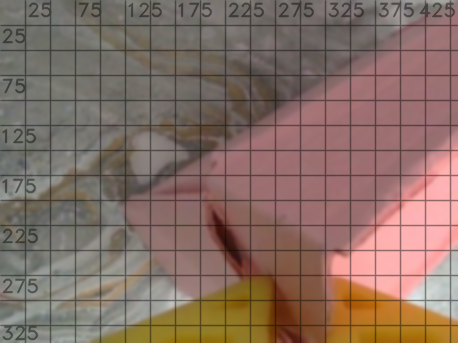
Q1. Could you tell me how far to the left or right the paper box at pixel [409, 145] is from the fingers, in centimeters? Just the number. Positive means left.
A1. -1.7

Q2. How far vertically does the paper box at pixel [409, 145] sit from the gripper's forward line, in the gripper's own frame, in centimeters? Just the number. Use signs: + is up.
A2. 3.5

